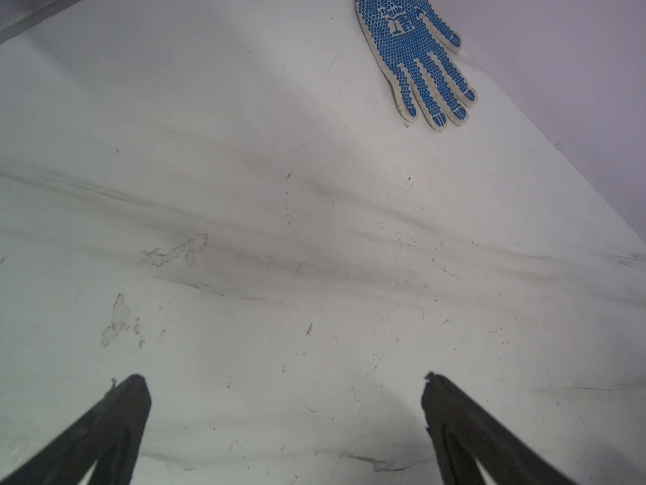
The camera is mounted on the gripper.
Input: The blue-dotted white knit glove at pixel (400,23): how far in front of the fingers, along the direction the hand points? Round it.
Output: Approximately 13 in.
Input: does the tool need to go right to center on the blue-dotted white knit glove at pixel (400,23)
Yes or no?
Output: Yes.
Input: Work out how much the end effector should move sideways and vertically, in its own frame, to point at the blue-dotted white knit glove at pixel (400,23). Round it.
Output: Right 5 in, then up 6 in.
